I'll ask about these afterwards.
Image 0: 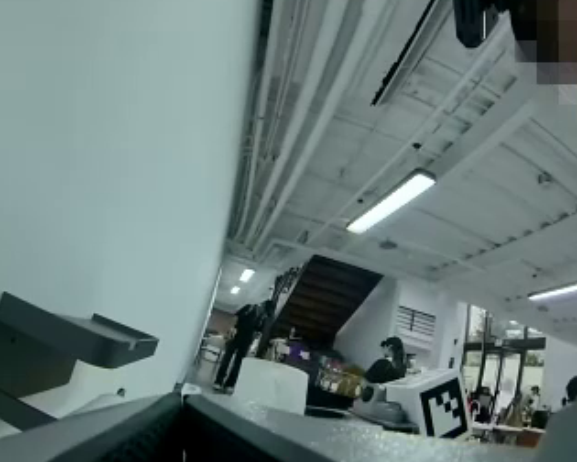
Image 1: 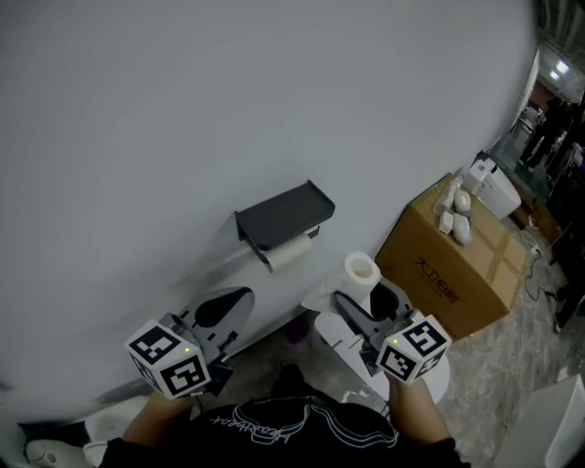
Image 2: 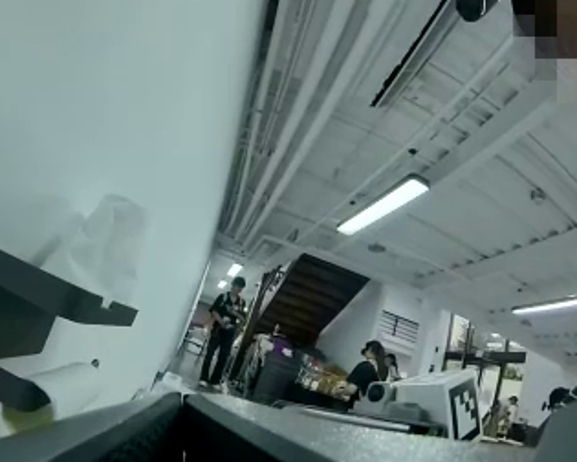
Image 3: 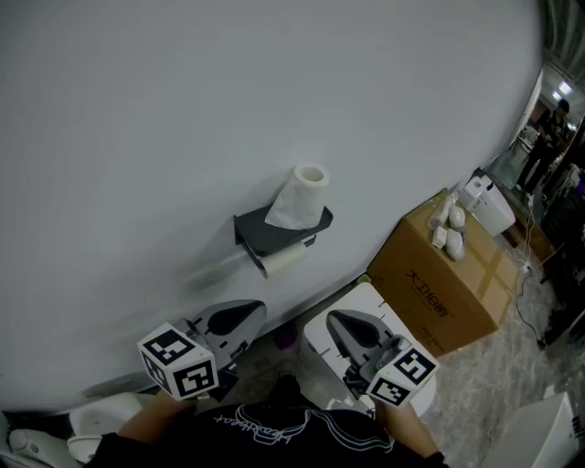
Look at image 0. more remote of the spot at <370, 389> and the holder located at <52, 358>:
The spot at <370, 389>
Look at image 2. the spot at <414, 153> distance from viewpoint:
2.44 m
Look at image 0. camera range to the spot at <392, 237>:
3.78 m
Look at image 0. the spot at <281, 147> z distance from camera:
2.15 m
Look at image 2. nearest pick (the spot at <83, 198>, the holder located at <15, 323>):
The holder located at <15, 323>
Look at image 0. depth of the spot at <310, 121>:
1.99 m
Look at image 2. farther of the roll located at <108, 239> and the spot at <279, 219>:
The spot at <279, 219>
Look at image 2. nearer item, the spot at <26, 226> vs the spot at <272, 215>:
The spot at <26, 226>
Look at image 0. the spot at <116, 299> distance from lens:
0.34 m
